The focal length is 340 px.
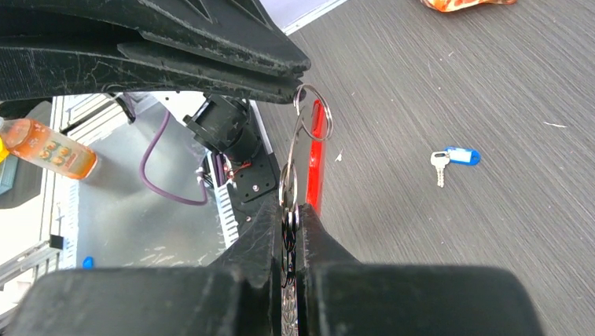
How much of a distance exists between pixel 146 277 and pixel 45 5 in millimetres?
123

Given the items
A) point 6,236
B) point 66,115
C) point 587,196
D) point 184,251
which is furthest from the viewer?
point 6,236

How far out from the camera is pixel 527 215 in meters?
0.412

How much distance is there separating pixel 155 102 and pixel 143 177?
20.0cm

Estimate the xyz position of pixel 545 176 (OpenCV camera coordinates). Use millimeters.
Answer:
(311, 10, 420)

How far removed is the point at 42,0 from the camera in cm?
11.2

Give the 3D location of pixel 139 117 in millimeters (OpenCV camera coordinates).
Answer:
(-368, -118, 790)

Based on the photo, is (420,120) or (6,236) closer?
(420,120)

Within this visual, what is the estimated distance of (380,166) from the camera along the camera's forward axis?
1.680ft

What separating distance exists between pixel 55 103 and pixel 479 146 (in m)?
1.096

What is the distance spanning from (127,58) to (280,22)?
70.4 centimetres

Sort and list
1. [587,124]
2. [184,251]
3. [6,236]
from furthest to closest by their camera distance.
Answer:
[6,236] > [184,251] > [587,124]

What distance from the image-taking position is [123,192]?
70.6 centimetres

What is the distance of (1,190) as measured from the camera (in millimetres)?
2401

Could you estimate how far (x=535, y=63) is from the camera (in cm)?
48.2

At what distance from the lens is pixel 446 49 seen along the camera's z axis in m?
0.548

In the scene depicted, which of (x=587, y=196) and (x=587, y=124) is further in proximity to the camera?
(x=587, y=124)

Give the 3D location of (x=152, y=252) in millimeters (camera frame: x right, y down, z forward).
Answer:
(-262, 153, 612)

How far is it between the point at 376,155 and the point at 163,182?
0.420 m

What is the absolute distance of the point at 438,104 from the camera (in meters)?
0.515

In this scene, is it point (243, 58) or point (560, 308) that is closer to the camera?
point (243, 58)

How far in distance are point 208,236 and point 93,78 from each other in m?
0.476

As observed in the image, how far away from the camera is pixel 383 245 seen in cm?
46.4
